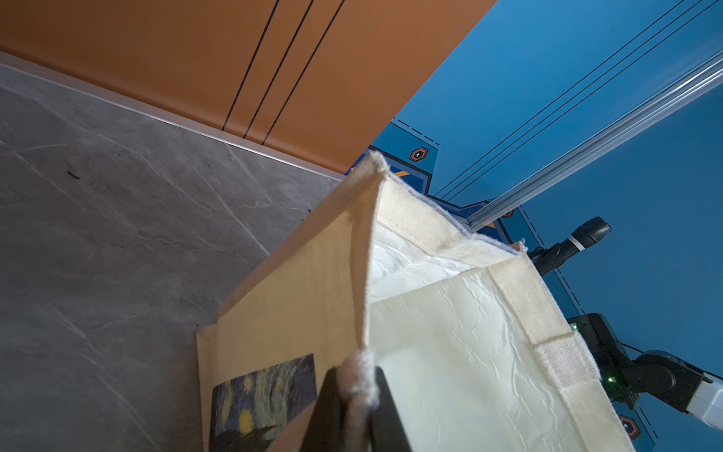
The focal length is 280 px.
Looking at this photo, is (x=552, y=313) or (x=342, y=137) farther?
(x=342, y=137)

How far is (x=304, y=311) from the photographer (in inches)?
5.25

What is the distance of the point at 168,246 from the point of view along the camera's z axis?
324 mm

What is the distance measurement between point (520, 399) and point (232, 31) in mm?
520

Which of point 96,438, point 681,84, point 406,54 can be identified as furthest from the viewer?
point 681,84

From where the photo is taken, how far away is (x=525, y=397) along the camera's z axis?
0.244 metres

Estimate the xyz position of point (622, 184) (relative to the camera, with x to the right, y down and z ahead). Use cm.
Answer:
(73.1, -10.8, 79.4)

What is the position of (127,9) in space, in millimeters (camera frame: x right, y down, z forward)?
(-284, -245, 332)

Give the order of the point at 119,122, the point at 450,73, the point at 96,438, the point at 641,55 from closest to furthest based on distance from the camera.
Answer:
1. the point at 96,438
2. the point at 119,122
3. the point at 450,73
4. the point at 641,55

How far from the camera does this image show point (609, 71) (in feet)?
2.067

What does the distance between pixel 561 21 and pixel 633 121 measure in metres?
0.447

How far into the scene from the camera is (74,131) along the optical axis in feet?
1.046

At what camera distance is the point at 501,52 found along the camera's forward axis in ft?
1.734

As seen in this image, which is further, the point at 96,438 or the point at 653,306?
the point at 653,306

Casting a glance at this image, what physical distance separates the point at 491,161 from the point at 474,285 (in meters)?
0.655

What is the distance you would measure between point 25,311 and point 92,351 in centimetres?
5.9

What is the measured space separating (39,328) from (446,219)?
336 millimetres

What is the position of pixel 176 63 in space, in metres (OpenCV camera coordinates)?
(-0.263, -0.216, 0.392)

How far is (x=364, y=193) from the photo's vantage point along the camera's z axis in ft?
0.388

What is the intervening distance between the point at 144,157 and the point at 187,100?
13.2cm

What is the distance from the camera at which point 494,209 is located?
3.217 feet

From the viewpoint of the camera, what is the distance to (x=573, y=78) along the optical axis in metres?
0.621

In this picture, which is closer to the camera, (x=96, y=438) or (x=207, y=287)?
(x=96, y=438)
